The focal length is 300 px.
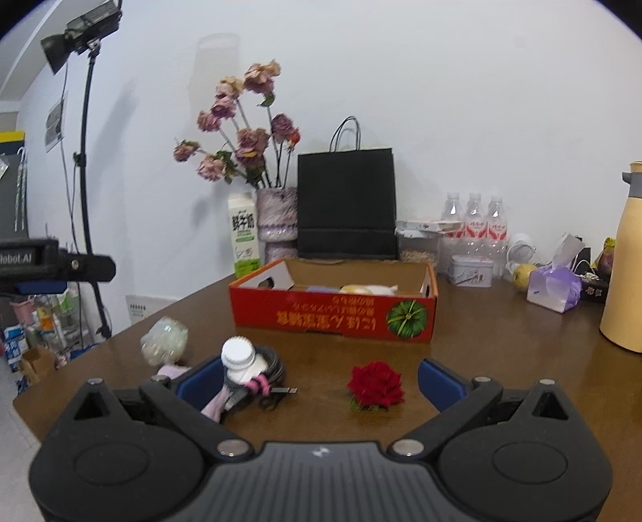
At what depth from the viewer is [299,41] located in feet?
2.310

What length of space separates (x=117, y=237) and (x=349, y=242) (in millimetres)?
1138

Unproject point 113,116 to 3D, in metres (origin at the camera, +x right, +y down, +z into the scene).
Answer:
(-1.007, -0.835, 0.991)

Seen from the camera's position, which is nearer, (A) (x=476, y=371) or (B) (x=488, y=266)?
(A) (x=476, y=371)

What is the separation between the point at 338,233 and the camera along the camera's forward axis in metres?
0.751

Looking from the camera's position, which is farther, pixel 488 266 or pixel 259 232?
pixel 259 232

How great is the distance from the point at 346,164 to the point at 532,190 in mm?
532

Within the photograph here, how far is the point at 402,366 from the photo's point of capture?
1.182 ft

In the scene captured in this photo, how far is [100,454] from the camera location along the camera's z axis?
0.042 m

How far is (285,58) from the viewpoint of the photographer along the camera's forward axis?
738 mm

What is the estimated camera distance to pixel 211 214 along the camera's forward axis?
979mm

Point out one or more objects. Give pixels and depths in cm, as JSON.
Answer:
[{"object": "red cardboard box", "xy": [332, 317], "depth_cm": 44.2}, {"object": "white-and-green milk carton", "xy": [243, 237], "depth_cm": 78.5}]

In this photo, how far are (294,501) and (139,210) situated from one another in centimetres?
135.4

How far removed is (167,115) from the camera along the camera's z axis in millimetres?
915

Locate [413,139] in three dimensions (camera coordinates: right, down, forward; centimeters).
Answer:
(25.1, -41.2, 71.9)

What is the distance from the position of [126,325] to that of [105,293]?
23.1 cm

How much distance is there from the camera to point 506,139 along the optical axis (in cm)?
63.0

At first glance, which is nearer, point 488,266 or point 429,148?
point 488,266
